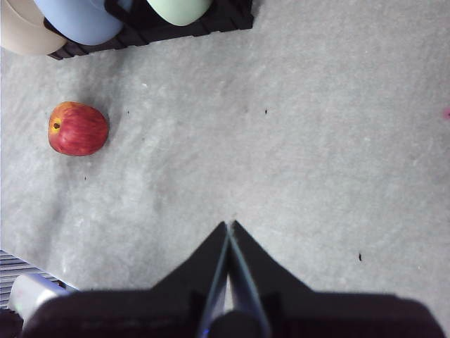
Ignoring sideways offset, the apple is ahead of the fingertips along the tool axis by 29.2 centimeters.
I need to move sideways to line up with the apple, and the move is 19.8 centimeters to the left.
